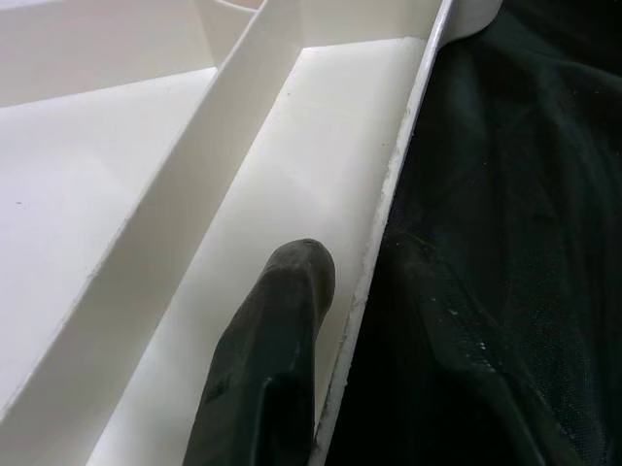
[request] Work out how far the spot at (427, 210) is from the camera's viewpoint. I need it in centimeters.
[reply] It's 12.7 centimeters away.
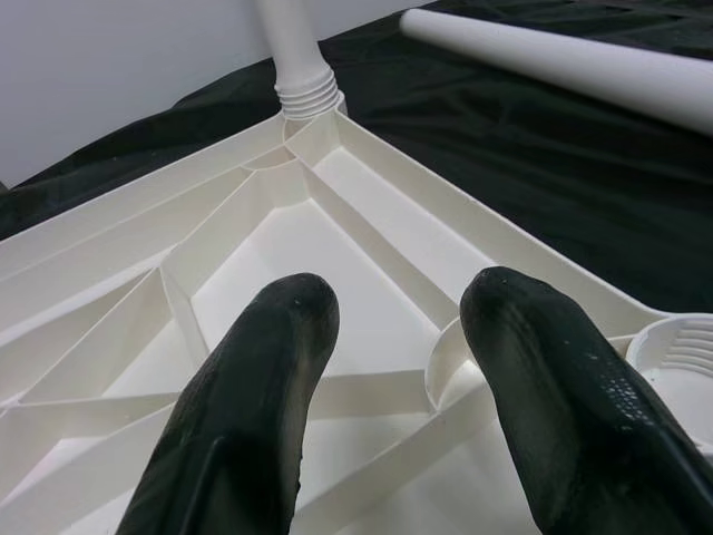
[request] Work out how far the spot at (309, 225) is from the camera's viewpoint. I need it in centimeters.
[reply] It's 30.3 centimeters away.
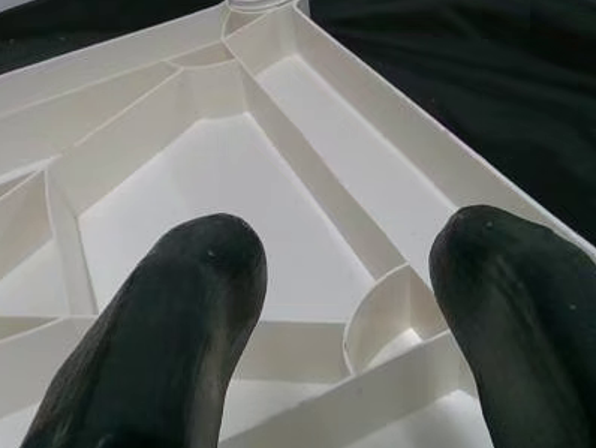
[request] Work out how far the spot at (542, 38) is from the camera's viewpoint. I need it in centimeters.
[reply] It's 35.2 centimeters away.
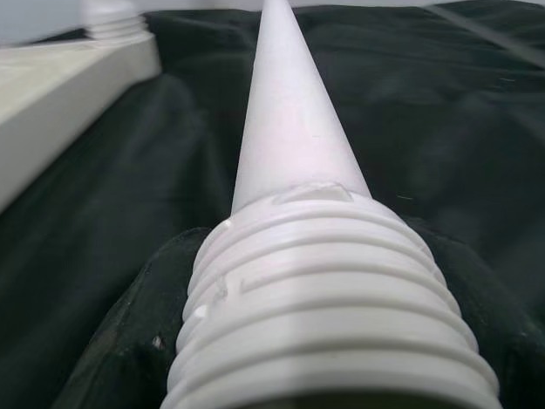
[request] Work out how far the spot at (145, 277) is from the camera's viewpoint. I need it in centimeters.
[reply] It's 6.8 centimeters away.
